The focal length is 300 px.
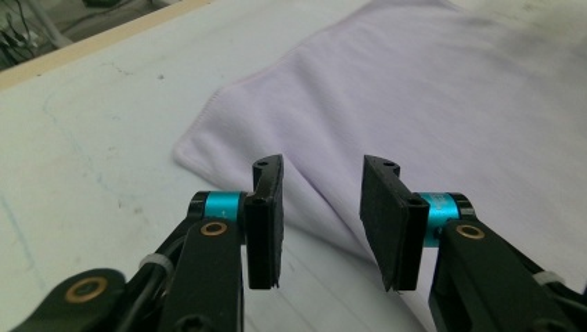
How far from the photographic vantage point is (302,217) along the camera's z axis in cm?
18.6

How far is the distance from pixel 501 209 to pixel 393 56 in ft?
0.572

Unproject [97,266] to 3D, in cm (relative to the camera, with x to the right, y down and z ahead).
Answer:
(-11.2, 5.7, 17.1)

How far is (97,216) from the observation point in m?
0.191

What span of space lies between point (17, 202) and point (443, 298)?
0.837ft

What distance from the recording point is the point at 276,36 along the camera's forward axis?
32.0 centimetres

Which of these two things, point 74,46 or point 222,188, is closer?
point 222,188

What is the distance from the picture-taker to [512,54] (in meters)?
0.286

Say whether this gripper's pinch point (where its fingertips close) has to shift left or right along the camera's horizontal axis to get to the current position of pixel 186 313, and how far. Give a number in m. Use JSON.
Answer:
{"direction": "left", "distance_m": 0.027}

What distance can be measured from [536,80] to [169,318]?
1.087 ft

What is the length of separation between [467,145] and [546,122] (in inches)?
2.83

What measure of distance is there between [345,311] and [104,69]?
11.96 inches

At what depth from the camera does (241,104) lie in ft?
0.830

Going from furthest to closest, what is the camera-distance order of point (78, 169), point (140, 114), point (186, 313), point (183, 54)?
point (183, 54) → point (140, 114) → point (78, 169) → point (186, 313)

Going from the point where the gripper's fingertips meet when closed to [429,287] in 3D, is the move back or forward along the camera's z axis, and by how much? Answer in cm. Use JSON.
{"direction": "forward", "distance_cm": 4.5}

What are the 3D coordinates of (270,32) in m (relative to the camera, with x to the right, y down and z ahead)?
(-0.025, -0.145, 0.326)

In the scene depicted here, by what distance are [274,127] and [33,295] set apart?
177 millimetres

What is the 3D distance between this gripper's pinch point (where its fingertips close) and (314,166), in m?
0.097

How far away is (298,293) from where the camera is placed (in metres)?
0.159

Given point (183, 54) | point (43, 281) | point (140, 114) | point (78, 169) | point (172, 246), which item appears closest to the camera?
point (172, 246)

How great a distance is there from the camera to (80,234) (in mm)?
183

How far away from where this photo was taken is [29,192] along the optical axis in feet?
0.668

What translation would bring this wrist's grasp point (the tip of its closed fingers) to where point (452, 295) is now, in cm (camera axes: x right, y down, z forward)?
(2.7, 2.3, -4.4)

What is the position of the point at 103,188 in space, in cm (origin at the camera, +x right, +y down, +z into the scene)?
(-13.0, 1.5, 20.4)

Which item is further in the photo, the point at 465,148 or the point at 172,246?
the point at 465,148

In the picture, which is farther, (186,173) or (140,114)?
(140,114)

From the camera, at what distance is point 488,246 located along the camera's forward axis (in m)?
0.065
